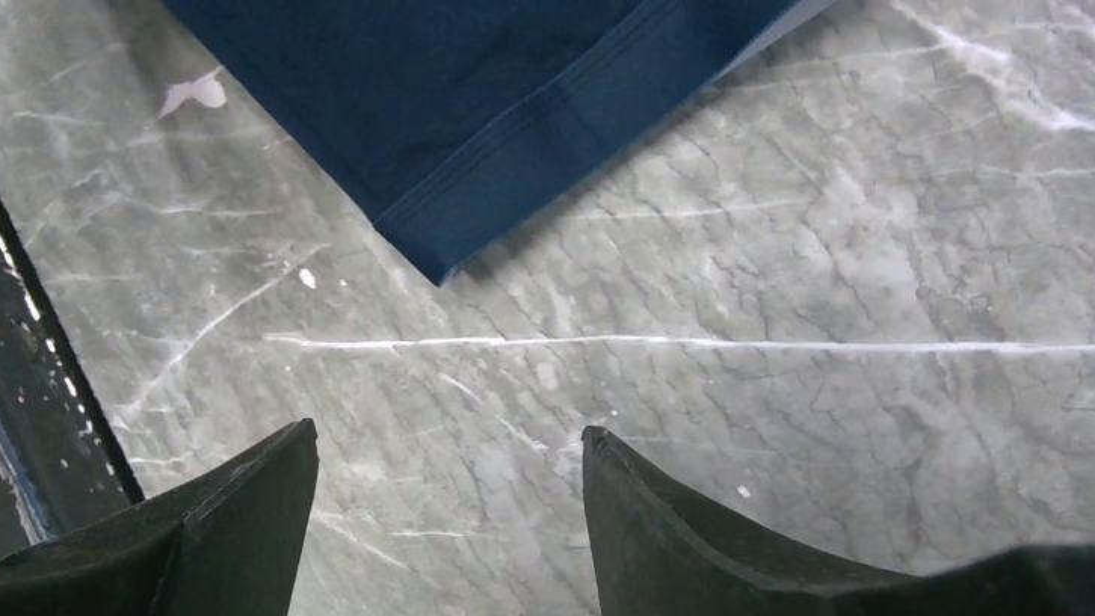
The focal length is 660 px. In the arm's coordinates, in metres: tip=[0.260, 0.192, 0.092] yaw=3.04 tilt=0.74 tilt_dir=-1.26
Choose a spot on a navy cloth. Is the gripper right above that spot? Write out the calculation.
Navy cloth: at (459, 104)
Going straight down, the gripper lands at: (538, 366)
Error right in the picture ~ -0.027 m
Error up in the picture ~ 0.086 m
Picture right, in the arm's axes = (cos(yaw), sin(yaw)) = (cos(3.04), sin(3.04)) = (-0.995, 0.101)
Picture up, in the arm's axes = (-sin(yaw), cos(yaw)) = (-0.101, -0.995)
Move = error right * picture right + error up * picture up = -0.027 * (-0.995, 0.101) + 0.086 * (-0.101, -0.995) = (0.018, -0.088) m
New position = tip + move = (0.260, 0.192) + (0.018, -0.088) = (0.278, 0.104) m
Distance to move = sqrt(0.018**2 + (-0.088)**2) = 0.090 m
Lined up (within 0.02 m)? 0.090 >= 0.02, so no
